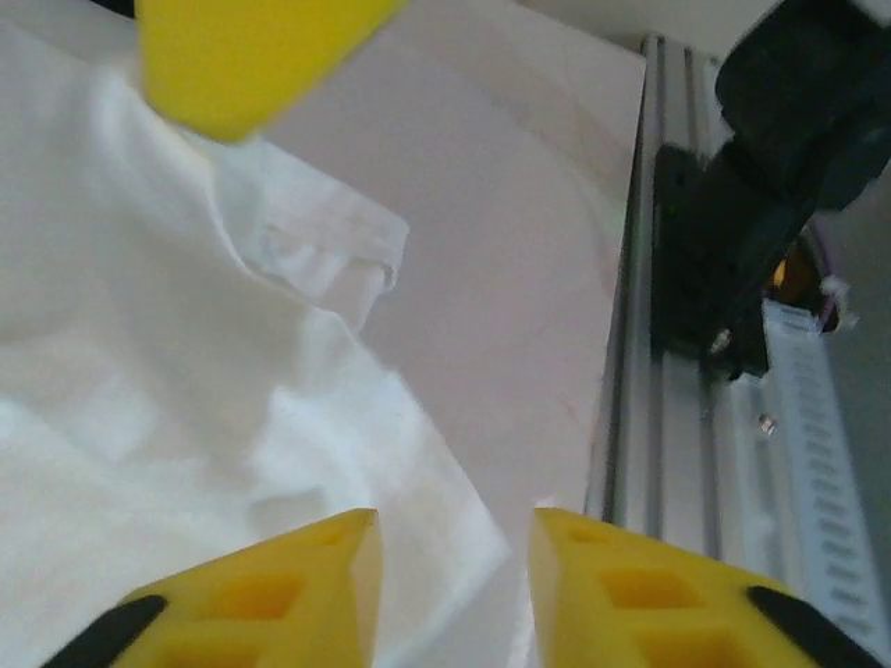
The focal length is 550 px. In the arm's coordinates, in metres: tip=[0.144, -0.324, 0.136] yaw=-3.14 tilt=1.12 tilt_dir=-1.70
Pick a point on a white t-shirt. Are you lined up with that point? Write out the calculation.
White t-shirt: pixel (155, 419)
Spot straight below the gripper: (366, 641)
Error right in the image ~ -0.088 m
Error up in the image ~ 0.072 m
Image right, in the arm's axes = (cos(yaw), sin(yaw)) = (cos(-3.14), sin(-3.14)) = (-1.000, -0.002)
Image up, in the arm's axes = (-sin(yaw), cos(yaw)) = (0.002, -1.000)
Move = error right * image right + error up * image up = -0.088 * (-1.000, -0.002) + 0.072 * (0.002, -1.000) = (0.088, -0.072) m
Goal = tip + move = (0.144, -0.324) + (0.088, -0.072) = (0.232, -0.396) m
Length of the move = sqrt(0.088**2 + (-0.072)**2) = 0.114 m
Lined up (within 0.02 m)? 0.114 >= 0.02, so no
